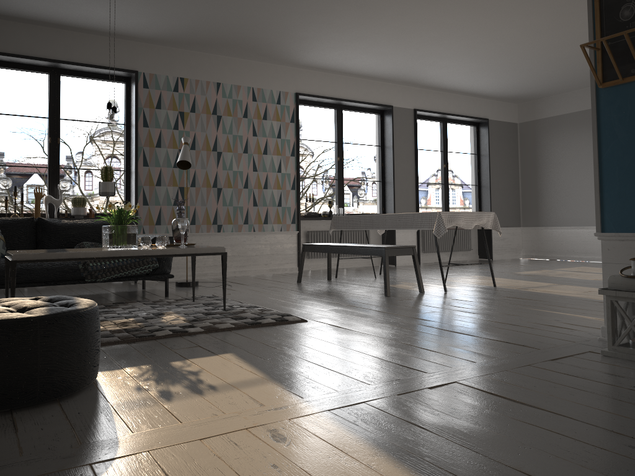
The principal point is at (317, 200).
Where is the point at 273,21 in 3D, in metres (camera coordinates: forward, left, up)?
(6.25, 0.50, 2.04)

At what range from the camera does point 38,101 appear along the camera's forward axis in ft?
112

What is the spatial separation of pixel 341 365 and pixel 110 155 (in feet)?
120

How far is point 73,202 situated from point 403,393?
17.9 feet

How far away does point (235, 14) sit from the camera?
6034 mm

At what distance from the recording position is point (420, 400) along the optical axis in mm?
2044

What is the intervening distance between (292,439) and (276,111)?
6.53 m

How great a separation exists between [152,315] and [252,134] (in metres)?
4.06

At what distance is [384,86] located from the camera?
895cm

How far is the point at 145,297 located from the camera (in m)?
5.22

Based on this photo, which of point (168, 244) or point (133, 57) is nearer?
point (168, 244)

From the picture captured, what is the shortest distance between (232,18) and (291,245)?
3252mm

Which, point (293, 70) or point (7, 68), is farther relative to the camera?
point (293, 70)

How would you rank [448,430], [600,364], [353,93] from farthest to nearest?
[353,93], [600,364], [448,430]

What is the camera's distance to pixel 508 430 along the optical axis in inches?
68.2

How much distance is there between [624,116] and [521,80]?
6.39m

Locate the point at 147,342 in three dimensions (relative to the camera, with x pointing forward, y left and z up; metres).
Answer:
(3.16, 0.98, -0.82)

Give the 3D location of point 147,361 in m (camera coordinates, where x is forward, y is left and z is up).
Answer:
(2.69, 0.84, -0.79)

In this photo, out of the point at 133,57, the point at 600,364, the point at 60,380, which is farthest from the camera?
the point at 133,57

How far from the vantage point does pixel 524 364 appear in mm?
2532

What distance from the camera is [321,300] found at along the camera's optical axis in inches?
190

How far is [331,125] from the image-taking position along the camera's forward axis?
4581 centimetres

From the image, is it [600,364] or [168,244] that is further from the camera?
[168,244]
